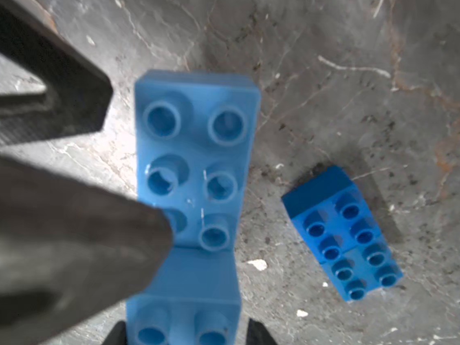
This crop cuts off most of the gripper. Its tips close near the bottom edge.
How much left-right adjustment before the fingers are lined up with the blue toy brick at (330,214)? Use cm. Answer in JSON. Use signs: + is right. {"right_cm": 6}
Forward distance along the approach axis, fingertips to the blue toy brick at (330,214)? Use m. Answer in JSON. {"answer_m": 0.04}
